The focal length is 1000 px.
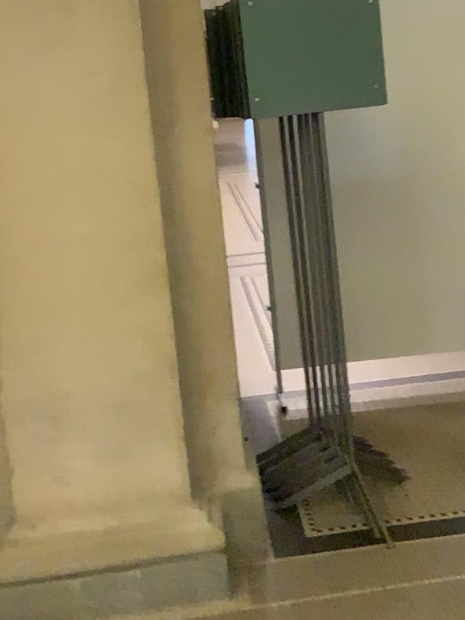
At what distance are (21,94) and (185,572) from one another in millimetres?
1494

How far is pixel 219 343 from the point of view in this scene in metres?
3.24

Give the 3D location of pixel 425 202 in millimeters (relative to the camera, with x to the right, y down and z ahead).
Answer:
(921, -511, 4712)

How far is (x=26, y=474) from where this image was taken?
10.1ft

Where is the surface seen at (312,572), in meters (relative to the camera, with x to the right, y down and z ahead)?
(0.25, 0.81, 3.17)

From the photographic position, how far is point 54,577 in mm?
3072

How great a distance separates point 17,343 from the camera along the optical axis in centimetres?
299

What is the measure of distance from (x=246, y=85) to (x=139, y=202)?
25.2 inches

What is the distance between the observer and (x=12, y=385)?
302 cm

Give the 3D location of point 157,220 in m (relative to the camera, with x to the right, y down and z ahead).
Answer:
(-0.23, -0.27, 3.02)

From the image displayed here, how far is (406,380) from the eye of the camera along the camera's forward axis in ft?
15.8

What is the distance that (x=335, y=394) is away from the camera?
150 inches

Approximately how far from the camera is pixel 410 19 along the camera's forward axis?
4.58m

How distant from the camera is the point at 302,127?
3.42 metres

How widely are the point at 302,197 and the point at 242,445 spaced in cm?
95
